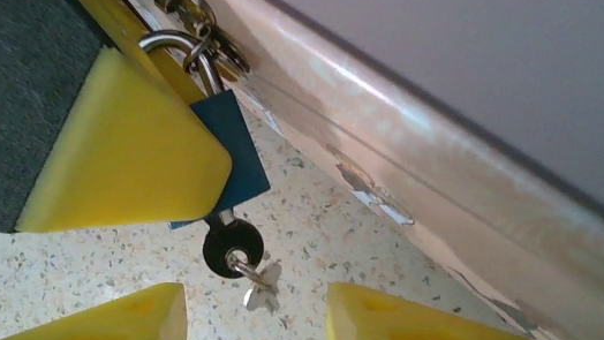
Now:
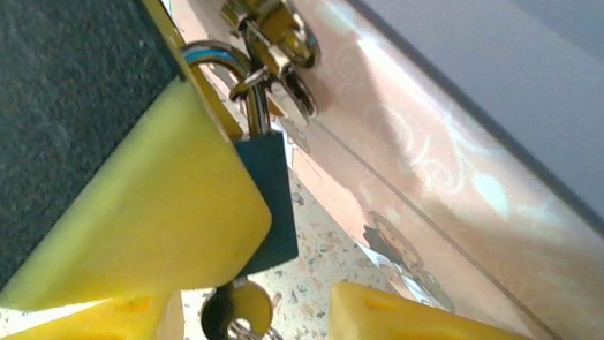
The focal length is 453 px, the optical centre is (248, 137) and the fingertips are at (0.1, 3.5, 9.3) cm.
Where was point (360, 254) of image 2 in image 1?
[360, 204]
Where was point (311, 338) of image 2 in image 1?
[326, 289]
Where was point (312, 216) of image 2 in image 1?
[313, 176]
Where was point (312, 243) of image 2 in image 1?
[317, 201]
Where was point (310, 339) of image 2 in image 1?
[325, 290]
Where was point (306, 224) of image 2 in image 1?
[308, 184]
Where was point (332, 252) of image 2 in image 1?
[336, 206]
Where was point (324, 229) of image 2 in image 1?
[326, 187]
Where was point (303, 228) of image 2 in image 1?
[307, 189]
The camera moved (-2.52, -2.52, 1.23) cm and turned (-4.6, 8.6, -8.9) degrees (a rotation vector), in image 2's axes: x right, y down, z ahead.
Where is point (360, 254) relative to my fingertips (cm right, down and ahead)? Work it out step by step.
In image 1: (360, 204)
Lens distortion: small
Corrected for the turn = (360, 204) rotated by (4.6, -8.6, 8.9) degrees = (281, 177)
Parallax in x = 281 - 360 = -79 px
Pixels from centre = 281 - 248 = 33 px
Depth = (focal length * move right - pixels from centre * move ahead) / parallax = (453 * (-2.52) - 33 * 1.23) / (-79) = (-1141.56 - 40.59) / (-79) = -1182.15 / (-79) = 15.0 cm
Right of the camera = (x - centre x) * depth / focal length = (360 - 248) * 15.0 / 453 = 3.7 cm
Down from the camera = (y - centre y) * depth / focal length = (254 - 137) * 15.0 / 453 = 3.9 cm
From the fingertips = (right, down, depth) - fingertips = (3.7, 3.9, 15.0) - (0.1, 3.5, 9.3) = (3.6, 0.4, 5.7) cm
Between the fingers? no
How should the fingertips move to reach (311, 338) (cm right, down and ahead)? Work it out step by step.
In image 1: (326, 289)
Lens distortion: small
Corrected for the turn = (326, 289) rotated by (4.6, -8.6, 8.9) degrees = (236, 253)
Parallax in y = 253 - 338 = -85 px
Pixels from centre = 253 - 137 = 116 px
Depth = (focal length * move down - pixels from centre * move ahead) / parallax = (453 * (-2.52) - 116 * 1.23) / (-85) = (-1141.56 - 142.68) / (-85) = -1284.24 / (-85) = 15.1 cm
Right of the camera = (x - centre x) * depth / focal length = (311 - 248) * 15.1 / 453 = 2.1 cm
Down from the camera = (y - centre y) * depth / focal length = (338 - 137) * 15.1 / 453 = 6.7 cm
From the fingertips = (right, down, depth) - fingertips = (2.1, 6.7, 15.1) - (0.1, 3.5, 9.3) = (2.0, 3.2, 5.8) cm
Between the fingers? no
